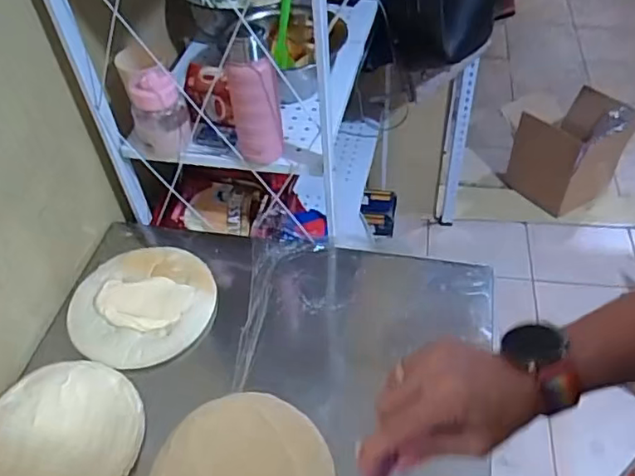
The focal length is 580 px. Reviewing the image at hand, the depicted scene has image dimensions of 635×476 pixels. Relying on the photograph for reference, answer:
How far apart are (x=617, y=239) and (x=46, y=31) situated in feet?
5.419

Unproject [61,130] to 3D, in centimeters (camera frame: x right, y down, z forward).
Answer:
(-35.4, -14.8, 79.0)

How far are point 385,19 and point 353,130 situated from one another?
31.7 cm

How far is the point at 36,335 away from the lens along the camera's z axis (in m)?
0.781

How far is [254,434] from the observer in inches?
25.14

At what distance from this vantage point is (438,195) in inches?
74.21

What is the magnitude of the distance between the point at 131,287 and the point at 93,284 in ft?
0.218

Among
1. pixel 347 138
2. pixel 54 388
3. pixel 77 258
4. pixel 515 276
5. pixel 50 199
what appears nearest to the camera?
pixel 54 388

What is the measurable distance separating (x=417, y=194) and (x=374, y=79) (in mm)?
613

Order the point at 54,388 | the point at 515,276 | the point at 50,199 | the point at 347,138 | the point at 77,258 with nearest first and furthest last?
the point at 54,388
the point at 50,199
the point at 77,258
the point at 347,138
the point at 515,276

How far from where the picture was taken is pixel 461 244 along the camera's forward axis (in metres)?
1.817

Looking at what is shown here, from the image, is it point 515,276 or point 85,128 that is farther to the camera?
point 515,276

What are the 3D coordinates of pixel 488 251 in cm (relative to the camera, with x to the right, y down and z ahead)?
(52.4, 4.3, 178.9)

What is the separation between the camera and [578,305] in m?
1.617

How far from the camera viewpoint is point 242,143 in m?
0.801

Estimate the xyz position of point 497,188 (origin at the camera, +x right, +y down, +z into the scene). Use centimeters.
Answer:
(59.7, -16.2, 194.5)

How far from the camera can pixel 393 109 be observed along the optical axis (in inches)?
59.74

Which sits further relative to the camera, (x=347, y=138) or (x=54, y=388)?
(x=347, y=138)

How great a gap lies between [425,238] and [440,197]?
165mm

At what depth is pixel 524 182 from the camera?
1835mm

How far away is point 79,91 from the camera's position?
780 millimetres

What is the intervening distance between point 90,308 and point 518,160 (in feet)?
4.628

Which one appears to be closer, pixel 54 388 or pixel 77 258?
pixel 54 388
